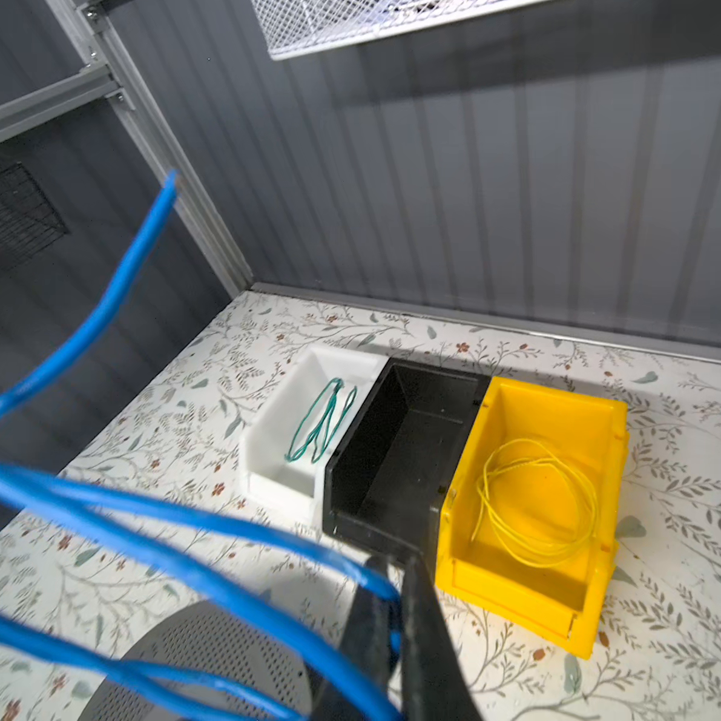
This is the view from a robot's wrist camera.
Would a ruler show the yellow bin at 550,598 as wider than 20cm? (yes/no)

no

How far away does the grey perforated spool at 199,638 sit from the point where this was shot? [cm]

32.5cm

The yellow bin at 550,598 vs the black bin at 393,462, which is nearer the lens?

the yellow bin

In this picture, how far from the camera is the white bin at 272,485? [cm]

43.4cm

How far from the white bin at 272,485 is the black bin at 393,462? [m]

0.132m

